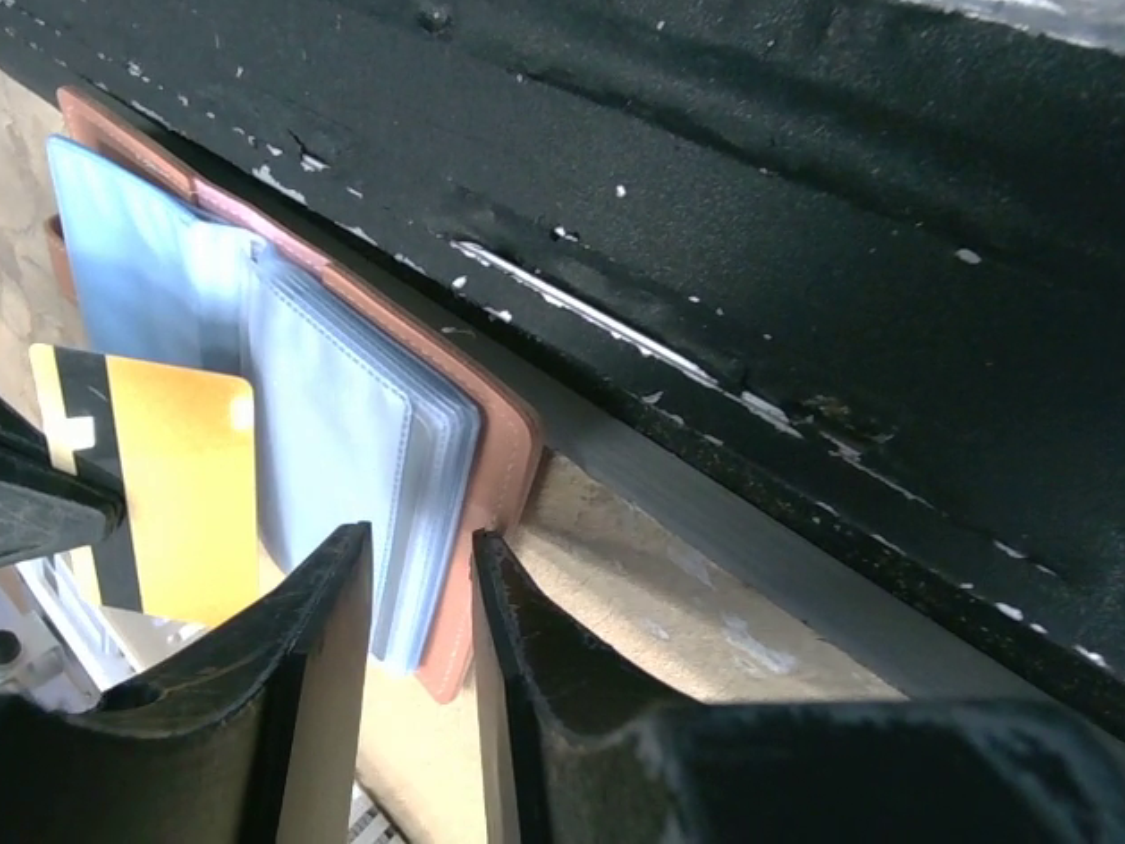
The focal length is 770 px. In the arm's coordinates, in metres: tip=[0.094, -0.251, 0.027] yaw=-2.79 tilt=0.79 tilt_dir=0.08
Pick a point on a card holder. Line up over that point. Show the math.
Card holder: pixel (508, 451)
Where the gripper would land: (443, 529)
Offset right in the image: about 0.009 m
Offset up in the image: about 0.020 m
Image right, in the arm's axes = (cos(yaw), sin(yaw)) = (cos(-2.79), sin(-2.79)) = (-0.939, -0.344)
Image up, in the arm's axes = (-sin(yaw), cos(yaw)) = (0.344, -0.939)
Move = offset right * image right + offset up * image up = 0.009 * (-0.939, -0.344) + 0.020 * (0.344, -0.939) = (-0.002, -0.022) m
New position = tip + move = (0.094, -0.251) + (-0.002, -0.022) = (0.092, -0.273) m
Length of the move = sqrt((-0.002)^2 + (-0.022)^2) = 0.022 m
Lined up already (within 0.02 m)? 0.022 >= 0.02, so no
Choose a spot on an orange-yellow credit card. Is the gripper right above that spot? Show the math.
Orange-yellow credit card: pixel (145, 419)
Where the gripper would land: (443, 529)
Offset right in the image: about -0.079 m
Offset up in the image: about -0.004 m
Image right, in the arm's axes = (cos(yaw), sin(yaw)) = (cos(-2.79), sin(-2.79)) = (-0.939, -0.344)
Image up, in the arm's axes = (-sin(yaw), cos(yaw)) = (0.344, -0.939)
Move = offset right * image right + offset up * image up = -0.079 * (-0.939, -0.344) + (-0.004) * (0.344, -0.939) = (0.073, 0.031) m
New position = tip + move = (0.094, -0.251) + (0.073, 0.031) = (0.167, -0.220) m
Length of the move = sqrt(0.073^2 + 0.031^2) = 0.079 m
Lined up (within 0.02 m)? 0.079 >= 0.02, so no
